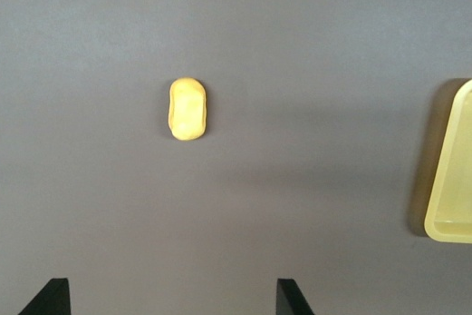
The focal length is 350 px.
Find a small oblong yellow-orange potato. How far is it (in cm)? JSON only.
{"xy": [187, 105], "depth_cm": 50.2}
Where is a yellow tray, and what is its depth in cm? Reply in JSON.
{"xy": [453, 220], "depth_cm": 57.8}
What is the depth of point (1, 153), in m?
0.587
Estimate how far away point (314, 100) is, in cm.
53.6
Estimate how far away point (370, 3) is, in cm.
49.4
